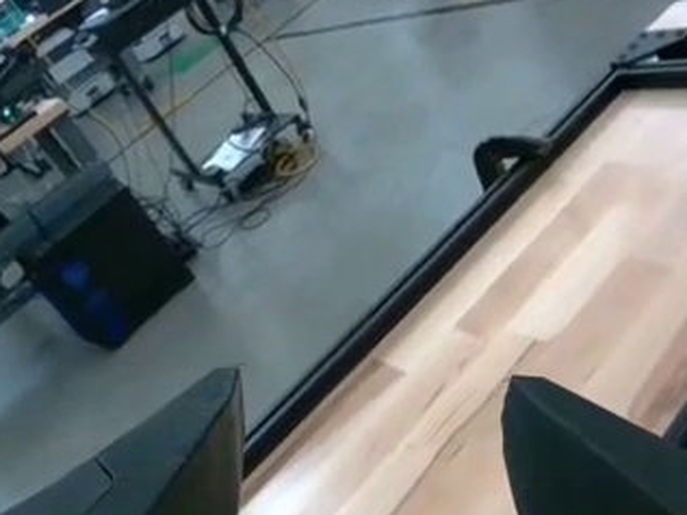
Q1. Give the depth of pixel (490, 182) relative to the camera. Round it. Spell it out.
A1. Seventy-three centimetres

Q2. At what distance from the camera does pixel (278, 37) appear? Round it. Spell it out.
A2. Four hundred seventy-eight centimetres

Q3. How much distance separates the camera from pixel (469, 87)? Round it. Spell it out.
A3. Three hundred twelve centimetres

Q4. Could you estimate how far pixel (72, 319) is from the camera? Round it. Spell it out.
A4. Two hundred sixty-nine centimetres

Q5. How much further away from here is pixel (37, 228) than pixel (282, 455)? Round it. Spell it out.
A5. Two hundred eight centimetres

